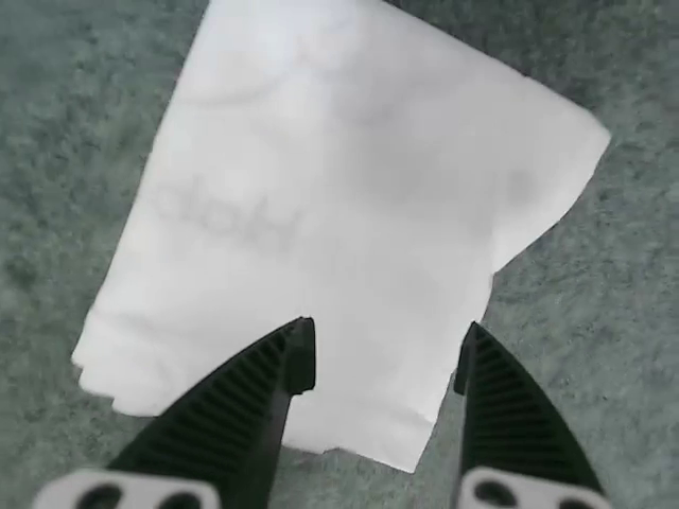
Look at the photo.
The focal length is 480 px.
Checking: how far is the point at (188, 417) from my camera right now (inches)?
3.6 in
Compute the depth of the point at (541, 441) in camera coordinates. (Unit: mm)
86 mm
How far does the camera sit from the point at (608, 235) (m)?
0.201 m
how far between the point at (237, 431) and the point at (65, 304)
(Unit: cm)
13.7 cm
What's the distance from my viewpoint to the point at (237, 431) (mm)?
89 mm
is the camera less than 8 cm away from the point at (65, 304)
no
